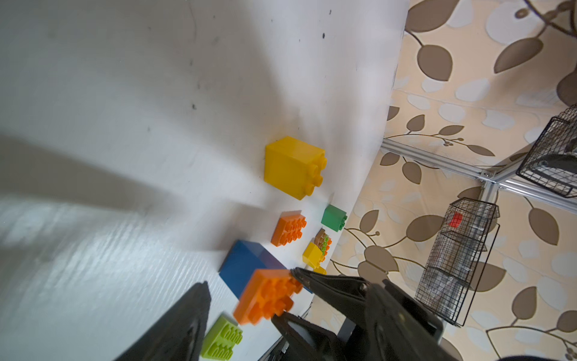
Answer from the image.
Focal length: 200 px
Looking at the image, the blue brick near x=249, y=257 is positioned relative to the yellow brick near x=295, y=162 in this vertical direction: down.
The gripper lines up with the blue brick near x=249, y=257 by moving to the left.
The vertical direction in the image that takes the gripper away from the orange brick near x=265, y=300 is up.
